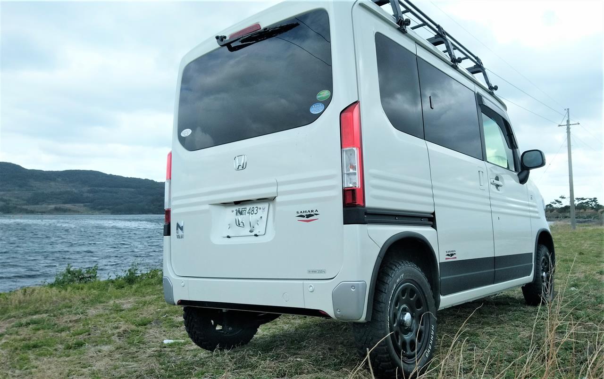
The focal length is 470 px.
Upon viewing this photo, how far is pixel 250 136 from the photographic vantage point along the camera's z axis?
125 inches

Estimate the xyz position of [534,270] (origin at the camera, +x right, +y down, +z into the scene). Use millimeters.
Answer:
(2632, 917, 5336)

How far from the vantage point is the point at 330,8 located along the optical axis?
289 centimetres

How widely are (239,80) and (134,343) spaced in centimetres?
279

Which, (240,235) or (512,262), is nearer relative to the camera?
(240,235)

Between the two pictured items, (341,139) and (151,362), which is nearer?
(341,139)

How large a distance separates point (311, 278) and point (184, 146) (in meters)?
1.59

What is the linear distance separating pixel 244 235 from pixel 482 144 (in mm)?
2582

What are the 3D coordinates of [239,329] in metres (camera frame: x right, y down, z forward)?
(-0.54, 1.22, 4.08)

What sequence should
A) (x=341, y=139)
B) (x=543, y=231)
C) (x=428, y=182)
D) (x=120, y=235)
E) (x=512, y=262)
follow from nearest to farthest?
(x=341, y=139) < (x=428, y=182) < (x=512, y=262) < (x=543, y=231) < (x=120, y=235)

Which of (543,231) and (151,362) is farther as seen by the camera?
(543,231)

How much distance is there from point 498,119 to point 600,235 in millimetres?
17157

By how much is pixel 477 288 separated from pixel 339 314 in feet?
6.09

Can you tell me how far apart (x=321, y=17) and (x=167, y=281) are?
2.18 meters

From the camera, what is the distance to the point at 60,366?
3.76m

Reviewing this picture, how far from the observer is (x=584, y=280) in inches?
273

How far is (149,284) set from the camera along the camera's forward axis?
9.63 metres

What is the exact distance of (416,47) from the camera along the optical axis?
3.63 meters

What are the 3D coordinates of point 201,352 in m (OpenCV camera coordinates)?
(-0.87, 1.42, 4.09)

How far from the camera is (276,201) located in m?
2.94

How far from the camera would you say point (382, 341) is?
2713 millimetres

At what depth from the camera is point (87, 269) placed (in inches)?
445

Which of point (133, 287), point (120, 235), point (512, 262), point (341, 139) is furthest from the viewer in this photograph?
point (120, 235)
